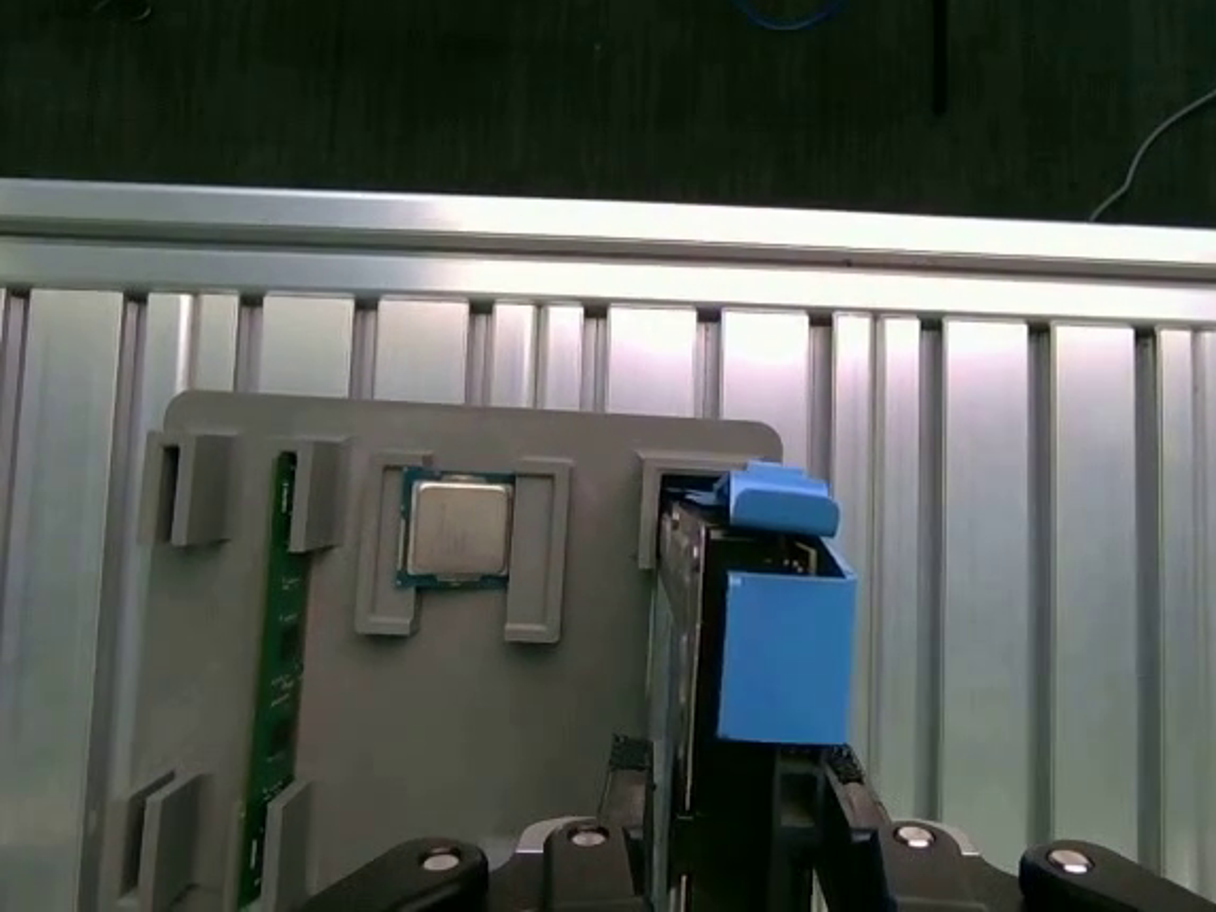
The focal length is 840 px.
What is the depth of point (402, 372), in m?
0.285
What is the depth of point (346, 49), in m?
1.117
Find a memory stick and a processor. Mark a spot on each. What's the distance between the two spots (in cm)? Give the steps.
Memory stick: at (274, 703), depth ≈ 25.2 cm
Processor: at (453, 527), depth ≈ 26.5 cm
Difference across the image ≈ 7.3 cm
Depth difference = 26.5 - 25.2 = 1.3 cm
Straight-line distance = √(difference across the image² + depth difference²) = √(7.3² + 1.3²) = 7.4 cm
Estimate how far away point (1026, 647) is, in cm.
28.9
